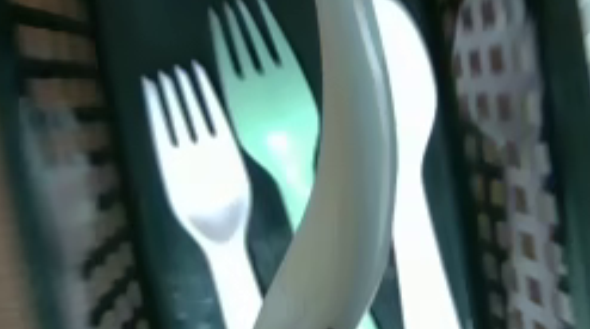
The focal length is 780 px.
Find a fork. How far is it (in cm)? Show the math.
Location: (197, 156)
Edge pixels: (185, 225), (248, 206)
Size in the image = sqrt((248 - 185)^2 + (225 - 206)^2) = 66 px
Physical size: about 2.1 cm
Distance = focal length * physical size / size in the image = 780 * 2.1 / 66 = 24.8 cm
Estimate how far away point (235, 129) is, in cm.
24.1
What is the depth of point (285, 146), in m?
0.241
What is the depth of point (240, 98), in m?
0.240
